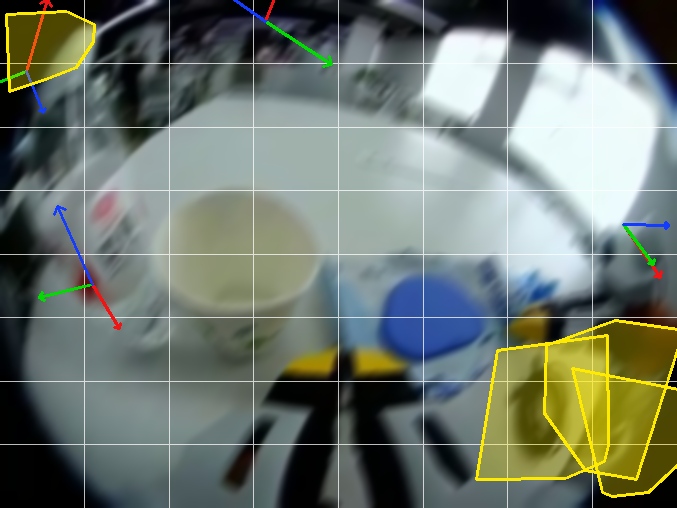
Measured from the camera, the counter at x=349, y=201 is 27 cm away.
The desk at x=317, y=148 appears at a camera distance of 37 cm.
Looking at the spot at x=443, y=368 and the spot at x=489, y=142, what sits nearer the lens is the spot at x=443, y=368.
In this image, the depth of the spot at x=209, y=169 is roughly 25 cm.
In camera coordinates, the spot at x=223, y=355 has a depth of 11 cm.
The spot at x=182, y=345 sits 11 cm from the camera.
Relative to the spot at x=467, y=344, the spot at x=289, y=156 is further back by 16 cm.
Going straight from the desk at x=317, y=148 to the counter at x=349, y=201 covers 17 cm.
